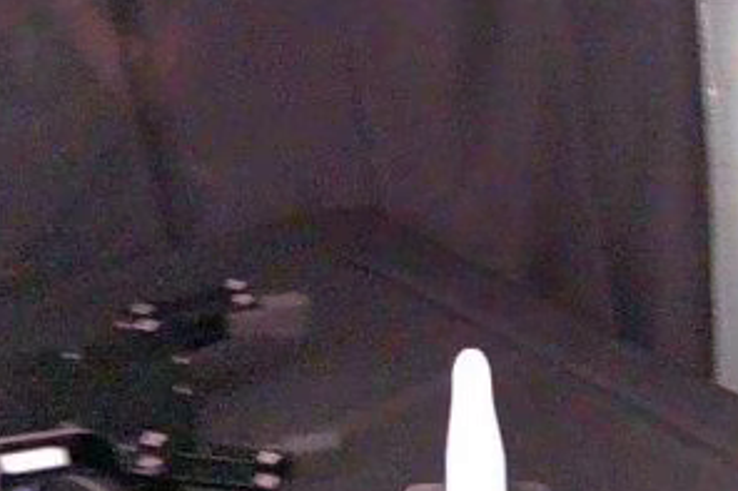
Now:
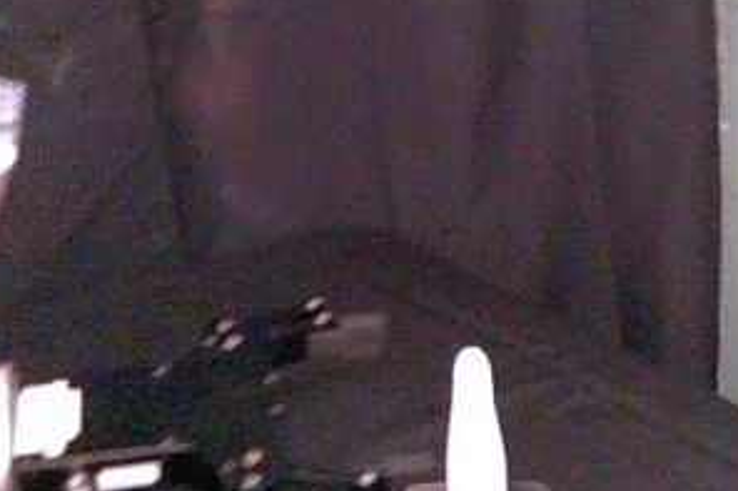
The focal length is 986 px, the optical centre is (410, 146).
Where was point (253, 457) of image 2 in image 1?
[153, 437]
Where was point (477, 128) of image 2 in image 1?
[457, 103]
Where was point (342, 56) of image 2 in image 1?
[315, 36]
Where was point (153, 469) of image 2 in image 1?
[58, 452]
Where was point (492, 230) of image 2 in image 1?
[478, 206]
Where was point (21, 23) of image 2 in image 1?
out of view
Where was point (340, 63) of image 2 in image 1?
[313, 44]
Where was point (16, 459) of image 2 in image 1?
out of view
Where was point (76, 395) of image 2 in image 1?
out of view
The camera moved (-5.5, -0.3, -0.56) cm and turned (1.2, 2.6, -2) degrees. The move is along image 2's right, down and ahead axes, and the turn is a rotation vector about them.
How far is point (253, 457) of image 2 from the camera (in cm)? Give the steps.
Match in image 1: (153, 437)
Lens distortion: small
Without the rotation = (153, 437) rotated by (-1.2, -2.6, 2) degrees = (92, 453)
Parallax in x = 92 - 253 = -161 px
Pixels from centre = 92 - 410 = -318 px
Depth = (focal length * move right - pixels from centre * move ahead) / parallax = (986 * (-5.5) - (-318) * (-0.56)) / (-161) = (-5423 - 178.08) / (-161) = -5601.08 / (-161) = 34.8 cm
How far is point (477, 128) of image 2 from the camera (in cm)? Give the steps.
Match in image 1: (457, 103)
Lens distortion: small
Without the rotation = (457, 103) rotated by (-1.2, -2.6, 2) degrees = (413, 125)
Parallax in x = 413 - 477 = -64 px
Pixels from centre = 413 - 410 = 3 px
Depth = (focal length * move right - pixels from centre * move ahead) / parallax = (986 * (-5.5) - 3 * (-0.56)) / (-64) = (-5423 - (-1.68)) / (-64) = -5421.32 / (-64) = 84.7 cm
